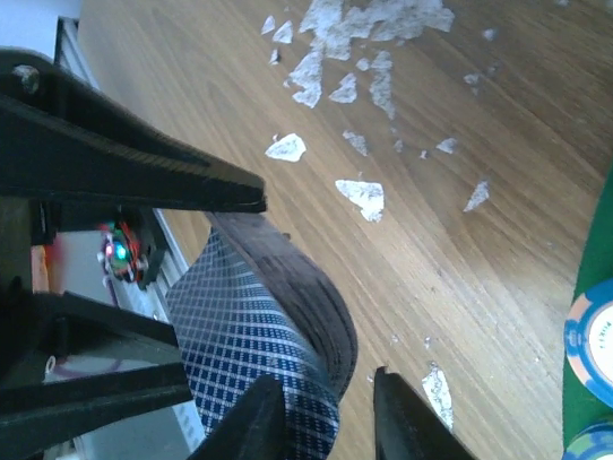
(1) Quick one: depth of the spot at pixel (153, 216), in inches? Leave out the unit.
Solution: 16.1
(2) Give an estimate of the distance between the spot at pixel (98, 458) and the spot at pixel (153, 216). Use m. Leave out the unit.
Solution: 0.425
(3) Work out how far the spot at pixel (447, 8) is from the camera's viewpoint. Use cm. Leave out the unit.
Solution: 17.2
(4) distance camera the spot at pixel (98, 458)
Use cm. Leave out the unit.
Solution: 62.1
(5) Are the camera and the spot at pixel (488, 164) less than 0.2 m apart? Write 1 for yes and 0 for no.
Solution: 1
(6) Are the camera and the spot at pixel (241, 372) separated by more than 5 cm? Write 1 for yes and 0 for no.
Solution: 1
